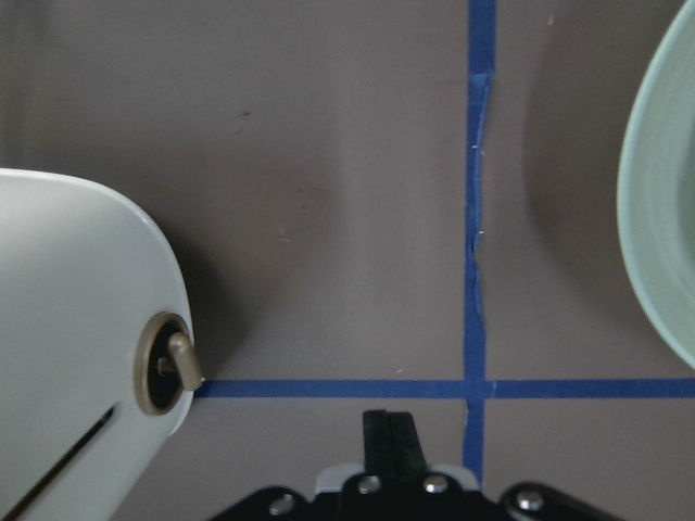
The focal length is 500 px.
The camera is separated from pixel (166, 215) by 0.223m.
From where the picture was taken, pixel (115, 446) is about 0.165m away.
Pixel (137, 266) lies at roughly 0.185m from the camera.
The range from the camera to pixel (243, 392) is 0.249m.
